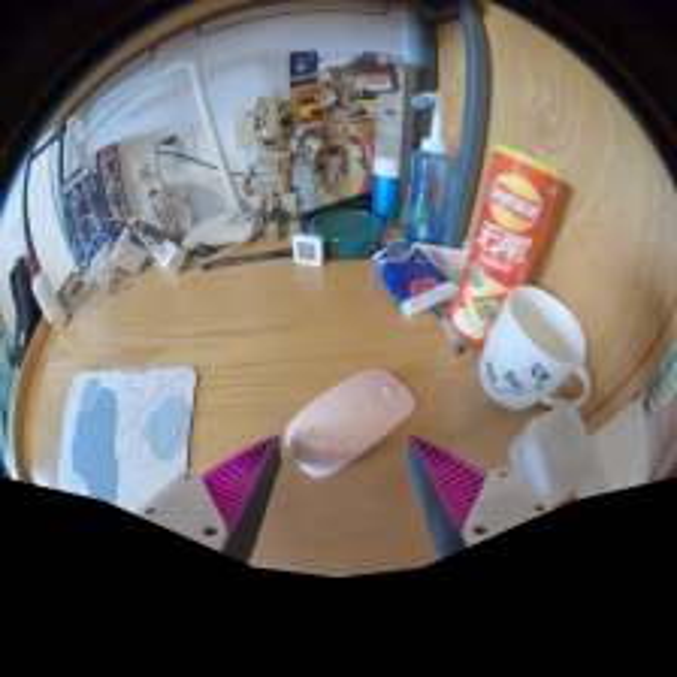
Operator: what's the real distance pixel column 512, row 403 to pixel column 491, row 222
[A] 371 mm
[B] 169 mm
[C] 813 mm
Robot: B
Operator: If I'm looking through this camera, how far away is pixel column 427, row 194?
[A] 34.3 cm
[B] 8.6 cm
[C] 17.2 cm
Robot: A
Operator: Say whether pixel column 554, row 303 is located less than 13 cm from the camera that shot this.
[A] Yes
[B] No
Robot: B
